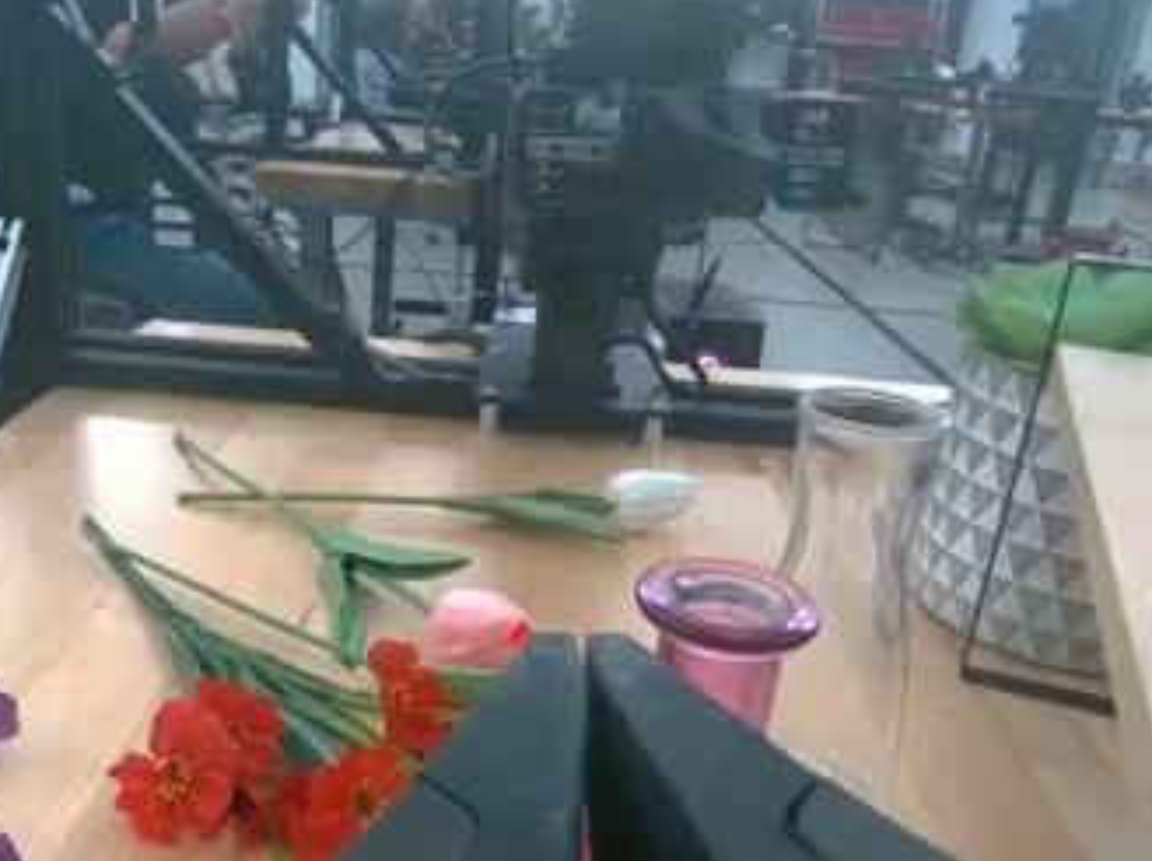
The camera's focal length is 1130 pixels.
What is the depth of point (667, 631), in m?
0.207
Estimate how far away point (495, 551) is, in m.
0.566
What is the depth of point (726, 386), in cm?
80.6
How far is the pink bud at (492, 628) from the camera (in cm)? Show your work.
Real size: about 4.1 cm
Opposite edges: (432, 628), (533, 628)
Apparent size = 533 - 432 = 101 px
Depth = focal length * real size / apparent size = 1130 * 4.1 / 101 = 45.9 cm
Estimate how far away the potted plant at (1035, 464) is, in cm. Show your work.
Real size: about 16.5 cm
Opposite edges: (986, 641), (1091, 267)
Apparent size = sqrt((1091 - 986)^2 + (641 - 267)^2) = 388 px
Depth = focal length * real size / apparent size = 1130 * 16.5 / 388 = 48.1 cm
